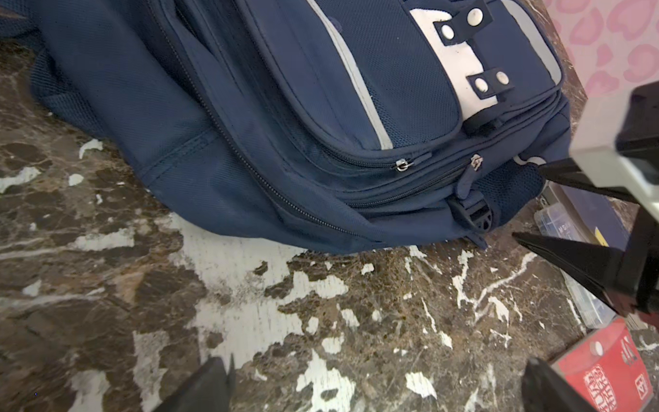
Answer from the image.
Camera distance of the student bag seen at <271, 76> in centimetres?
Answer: 18.5
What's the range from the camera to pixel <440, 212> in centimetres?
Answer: 24.0
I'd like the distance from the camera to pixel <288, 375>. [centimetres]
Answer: 19.6
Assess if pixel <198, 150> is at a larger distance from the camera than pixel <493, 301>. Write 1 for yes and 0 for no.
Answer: 0
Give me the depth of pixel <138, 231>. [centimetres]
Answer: 19.1
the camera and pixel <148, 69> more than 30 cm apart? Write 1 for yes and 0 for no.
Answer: 0
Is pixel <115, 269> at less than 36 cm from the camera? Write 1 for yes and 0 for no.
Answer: 1
